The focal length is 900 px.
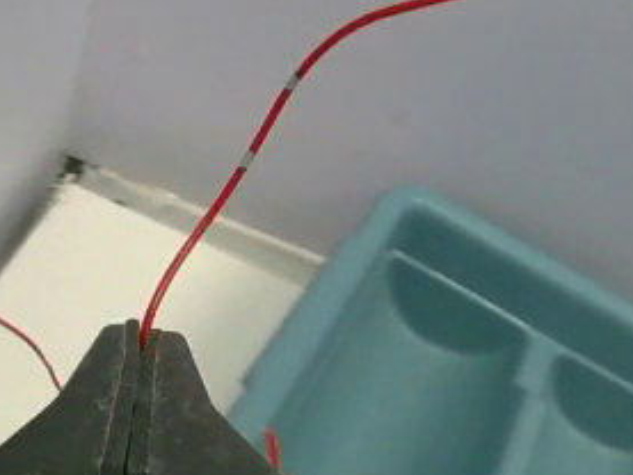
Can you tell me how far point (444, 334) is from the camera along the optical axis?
2.012 feet

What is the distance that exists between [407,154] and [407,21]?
3.69 inches

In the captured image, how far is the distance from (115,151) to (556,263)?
1.031ft

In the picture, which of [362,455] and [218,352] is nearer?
[362,455]

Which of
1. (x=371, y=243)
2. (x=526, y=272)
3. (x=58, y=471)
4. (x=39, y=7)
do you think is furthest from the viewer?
(x=526, y=272)

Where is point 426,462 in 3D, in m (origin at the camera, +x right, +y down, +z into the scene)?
(0.060, 0.127, 0.517)

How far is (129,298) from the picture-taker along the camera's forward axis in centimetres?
56.7

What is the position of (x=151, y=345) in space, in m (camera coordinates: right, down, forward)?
(-0.025, 0.016, 0.132)

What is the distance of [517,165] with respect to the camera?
0.594m

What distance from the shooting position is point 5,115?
0.502 meters

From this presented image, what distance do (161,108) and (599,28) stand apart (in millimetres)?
282

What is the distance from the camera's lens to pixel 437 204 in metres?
0.597

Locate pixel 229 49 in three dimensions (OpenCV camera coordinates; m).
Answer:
(-0.057, -0.123, 0.583)

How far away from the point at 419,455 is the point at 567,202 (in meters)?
0.196

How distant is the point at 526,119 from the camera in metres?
0.573

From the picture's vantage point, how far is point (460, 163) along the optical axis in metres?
0.603

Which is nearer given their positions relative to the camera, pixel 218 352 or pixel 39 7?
pixel 39 7

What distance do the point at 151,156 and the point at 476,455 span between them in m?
0.308

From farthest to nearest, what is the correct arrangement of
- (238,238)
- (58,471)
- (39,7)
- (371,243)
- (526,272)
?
(238,238) > (526,272) > (371,243) > (39,7) > (58,471)

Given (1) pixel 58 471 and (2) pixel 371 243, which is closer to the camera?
(1) pixel 58 471

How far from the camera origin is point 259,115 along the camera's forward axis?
2.001 feet

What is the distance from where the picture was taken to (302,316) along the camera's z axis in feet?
1.583

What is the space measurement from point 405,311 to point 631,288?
15.2cm
